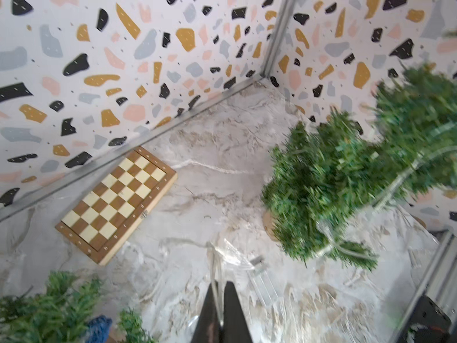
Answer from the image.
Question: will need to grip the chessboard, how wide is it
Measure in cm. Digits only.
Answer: 12.8

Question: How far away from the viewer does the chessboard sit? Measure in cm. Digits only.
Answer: 40.7

